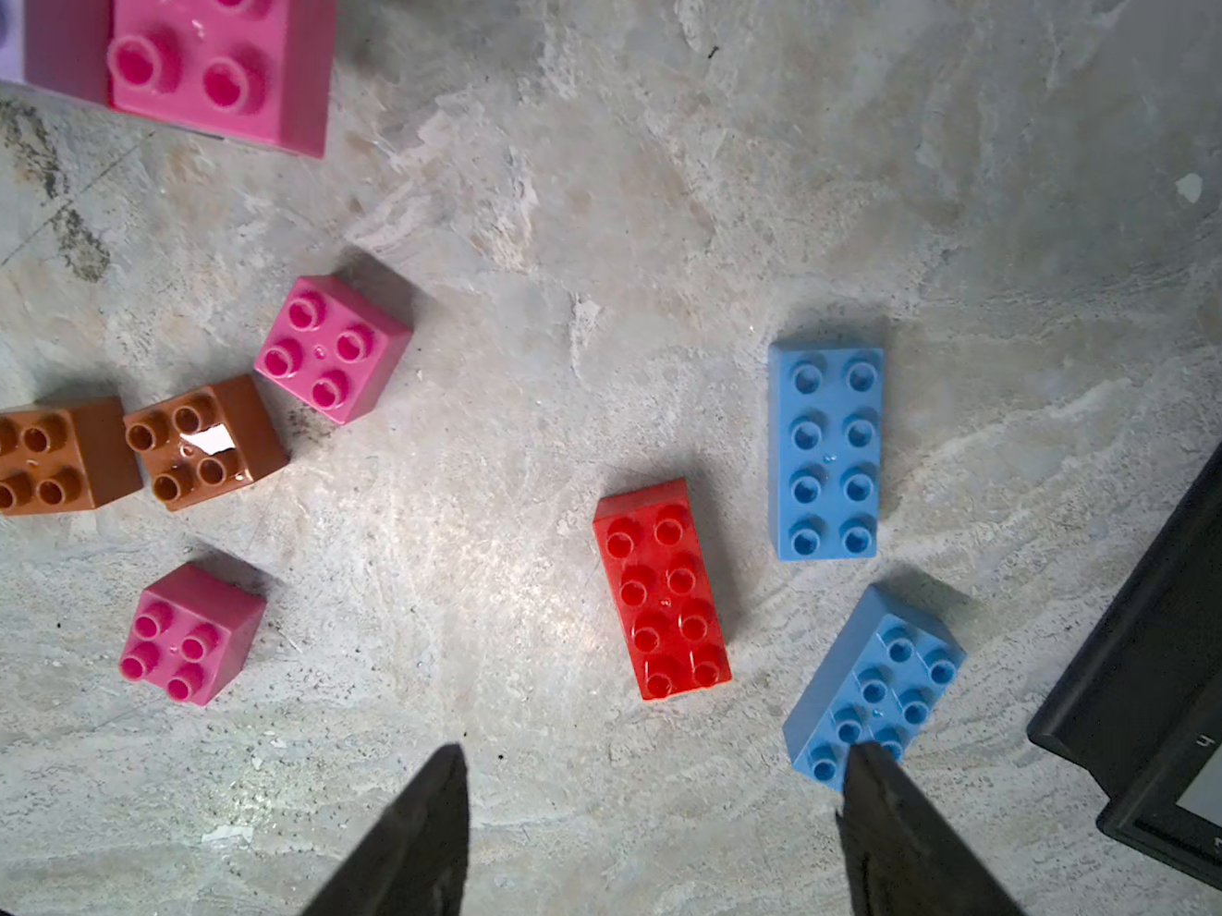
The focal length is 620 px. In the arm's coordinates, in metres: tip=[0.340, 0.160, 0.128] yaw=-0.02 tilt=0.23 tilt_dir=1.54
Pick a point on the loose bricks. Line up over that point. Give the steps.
Loose bricks: at (662, 590)
Going straight down, the gripper lands at: (649, 511)
Offset right in the picture ~ 0.003 m
Offset up in the picture ~ -0.025 m
Picture right, in the arm's axes = (cos(yaw), sin(yaw)) = (cos(-0.02), sin(-0.02)) = (1.000, -0.020)
Picture up, in the arm's axes = (-sin(yaw), cos(yaw)) = (0.020, 1.000)
Move = offset right * picture right + offset up * picture up = 0.003 * (1.000, -0.020) + (-0.025) * (0.020, 1.000) = (0.003, -0.025) m
Target = tip + move = (0.340, 0.160) + (0.003, -0.025) = (0.343, 0.135) m
Length of the move = sqrt(0.003**2 + (-0.025)**2) = 0.025 m
Lined up already (within 0.02 m)? 0.025 >= 0.02, so no
